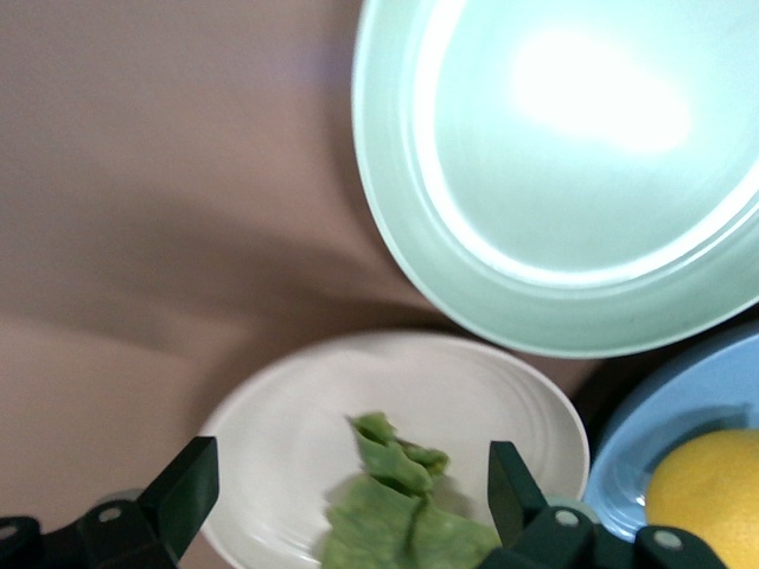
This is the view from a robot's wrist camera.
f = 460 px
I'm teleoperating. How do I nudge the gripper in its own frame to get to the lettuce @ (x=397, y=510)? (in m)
0.018 metres right, 0.056 metres down, 0.065 metres forward
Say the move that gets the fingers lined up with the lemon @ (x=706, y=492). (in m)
0.170 metres right, 0.043 metres down
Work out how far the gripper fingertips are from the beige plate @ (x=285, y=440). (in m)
about 0.077 metres
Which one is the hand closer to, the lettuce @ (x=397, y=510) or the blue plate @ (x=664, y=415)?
the lettuce
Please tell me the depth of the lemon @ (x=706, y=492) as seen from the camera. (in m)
about 0.225 metres
